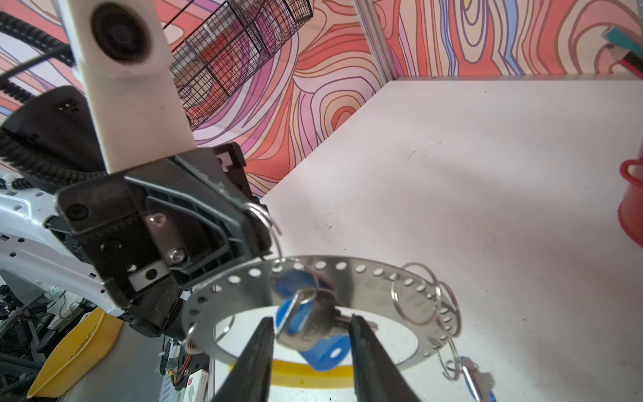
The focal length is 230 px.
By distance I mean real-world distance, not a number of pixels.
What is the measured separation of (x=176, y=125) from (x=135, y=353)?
0.655m

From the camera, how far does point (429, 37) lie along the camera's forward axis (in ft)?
1.746

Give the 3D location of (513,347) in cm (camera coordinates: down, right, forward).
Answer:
(12.3, 18.4, 20.0)

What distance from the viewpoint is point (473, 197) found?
30.8 cm

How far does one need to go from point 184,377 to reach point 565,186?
0.603m

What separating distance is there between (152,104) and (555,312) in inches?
13.66

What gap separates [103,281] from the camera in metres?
0.121

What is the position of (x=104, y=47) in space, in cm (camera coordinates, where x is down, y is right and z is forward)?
(-6.4, -9.1, 10.0)

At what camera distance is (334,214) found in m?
0.451

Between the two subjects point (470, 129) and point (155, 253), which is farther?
point (470, 129)

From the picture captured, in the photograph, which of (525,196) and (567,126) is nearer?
(525,196)

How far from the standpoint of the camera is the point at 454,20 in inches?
18.26

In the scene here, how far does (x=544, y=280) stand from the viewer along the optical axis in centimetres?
21.6

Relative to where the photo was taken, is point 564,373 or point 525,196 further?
point 525,196

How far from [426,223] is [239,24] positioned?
571 millimetres

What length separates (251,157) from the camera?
68.9 centimetres

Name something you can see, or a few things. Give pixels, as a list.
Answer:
- keys (305, 336)
- keyring (368, 278)

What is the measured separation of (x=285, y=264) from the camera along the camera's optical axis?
0.263 feet
